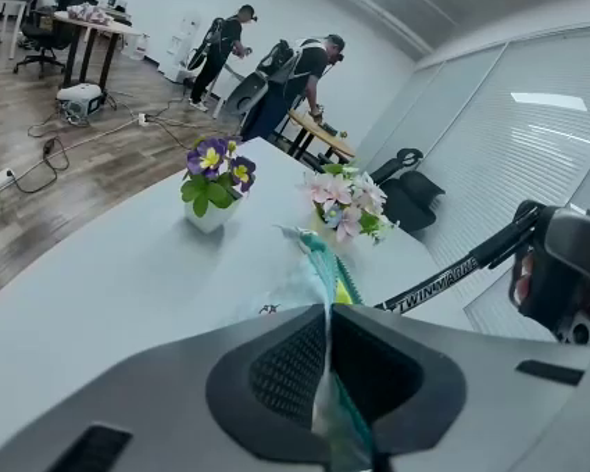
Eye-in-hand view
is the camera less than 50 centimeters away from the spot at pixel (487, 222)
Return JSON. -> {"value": false}
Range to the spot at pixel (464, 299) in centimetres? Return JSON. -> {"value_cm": 66.8}
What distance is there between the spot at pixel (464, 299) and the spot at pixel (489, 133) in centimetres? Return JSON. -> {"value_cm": 94.9}
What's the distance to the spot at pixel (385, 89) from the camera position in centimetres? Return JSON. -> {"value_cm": 268.0}
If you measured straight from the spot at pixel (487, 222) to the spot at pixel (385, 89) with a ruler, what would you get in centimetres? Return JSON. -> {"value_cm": 312.6}
